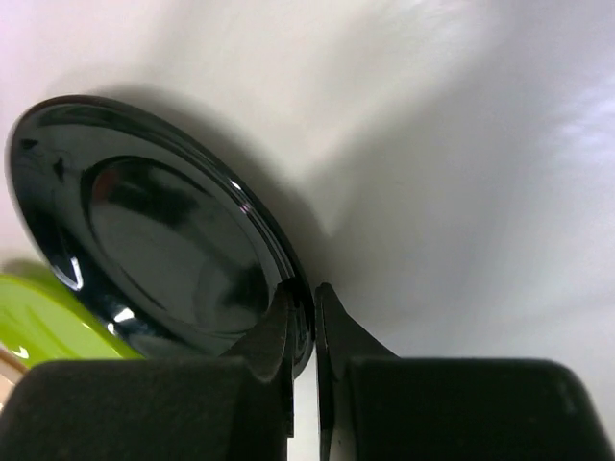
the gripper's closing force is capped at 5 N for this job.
Please estimate how far the spot at column 569, row 22 lies from the black plate seen at column 154, row 230. -> 15 cm
Let me know whether the black plate seen at column 154, row 230 is farther from the camera than 10 cm. -> Yes
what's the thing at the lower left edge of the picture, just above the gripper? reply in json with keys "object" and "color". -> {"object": "dish-like item, partly out of view", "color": "bright lime green"}
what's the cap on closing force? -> 5 N
Report the depth value at the spot at column 577, row 20. -> 8 cm
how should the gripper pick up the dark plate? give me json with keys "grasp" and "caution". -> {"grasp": "pinch it by the rim with one finger on each side", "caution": "grip gently and lift slowly, since it's smooth and could slip"}
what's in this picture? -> a shiny dark plate sits on a pale surface in front of a black gripper, with part of a bright green dish-like object at the left edge.
